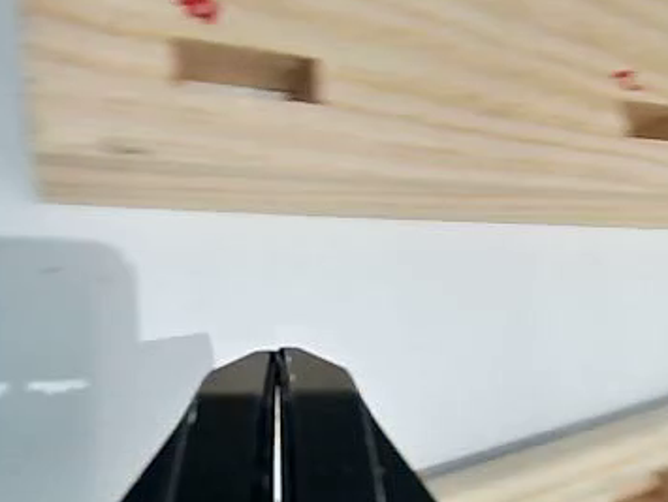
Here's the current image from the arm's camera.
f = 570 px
For this photo, is pixel (358,38) or pixel (286,375) closer to the camera? Answer: pixel (286,375)
For this photo, is pixel (309,373) or pixel (516,87) closer to the camera? Answer: pixel (309,373)
For this photo, is pixel (439,168) or pixel (667,365) closer to the camera? Answer: pixel (439,168)
